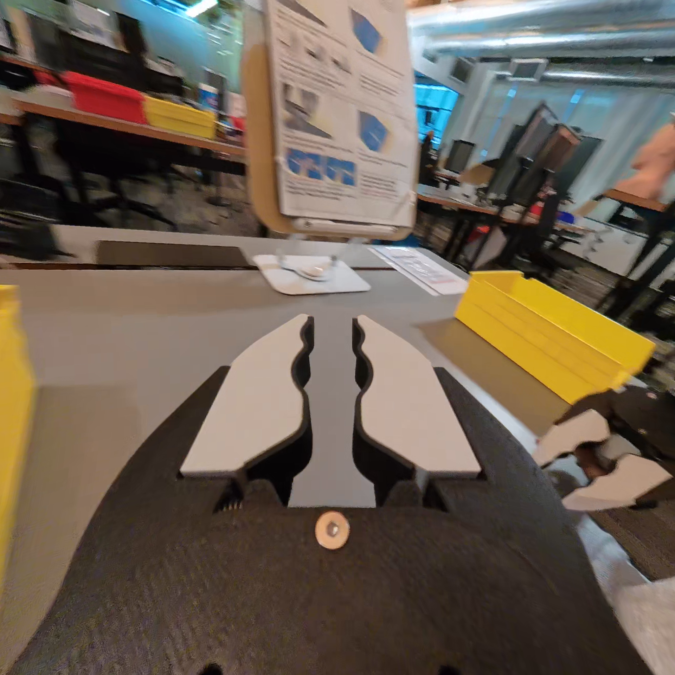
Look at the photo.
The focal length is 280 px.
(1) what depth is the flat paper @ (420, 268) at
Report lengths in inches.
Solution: 33.4 in.
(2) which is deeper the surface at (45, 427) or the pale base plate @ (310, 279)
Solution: The pale base plate @ (310, 279).
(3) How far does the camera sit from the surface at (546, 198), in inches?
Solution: 117.9 in.
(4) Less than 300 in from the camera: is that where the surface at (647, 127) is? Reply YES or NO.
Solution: YES.
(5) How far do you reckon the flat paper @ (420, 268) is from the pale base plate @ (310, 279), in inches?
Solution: 15.9 in.
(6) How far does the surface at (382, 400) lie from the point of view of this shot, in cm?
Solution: 8.1 cm.
